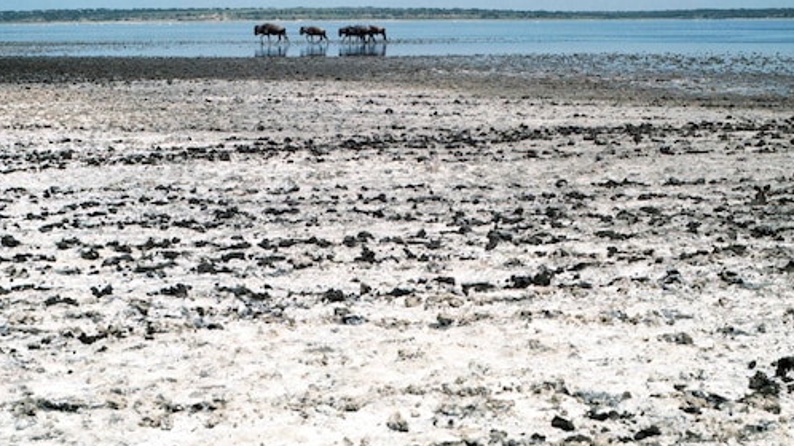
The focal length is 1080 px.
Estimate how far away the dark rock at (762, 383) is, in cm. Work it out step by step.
Opposite edges: (748, 384), (779, 384)
True size ≈ 19.9 cm
Apparent size = 779 - 748 = 31 px
Depth = focal length · true size / apparent size = 1080 · 19.9 / 31 = 693.3 cm
